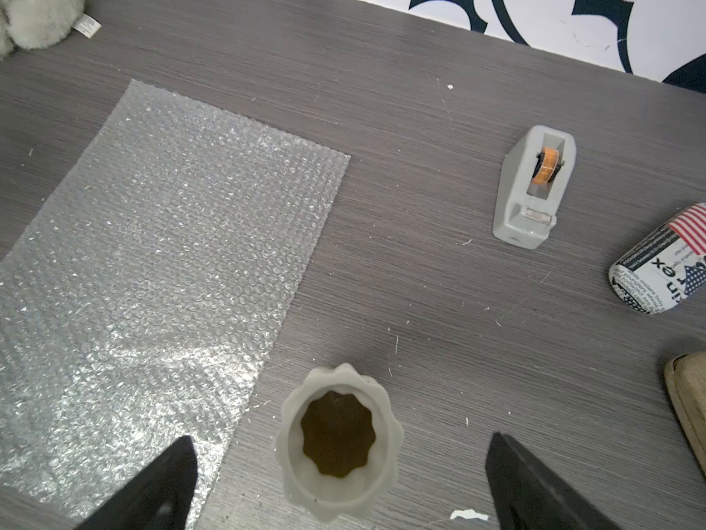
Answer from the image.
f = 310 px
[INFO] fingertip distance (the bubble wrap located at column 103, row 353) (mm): 320
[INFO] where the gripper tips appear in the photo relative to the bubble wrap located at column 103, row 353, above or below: below
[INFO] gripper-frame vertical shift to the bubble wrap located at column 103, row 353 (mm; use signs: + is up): -111
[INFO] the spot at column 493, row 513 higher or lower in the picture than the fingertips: lower
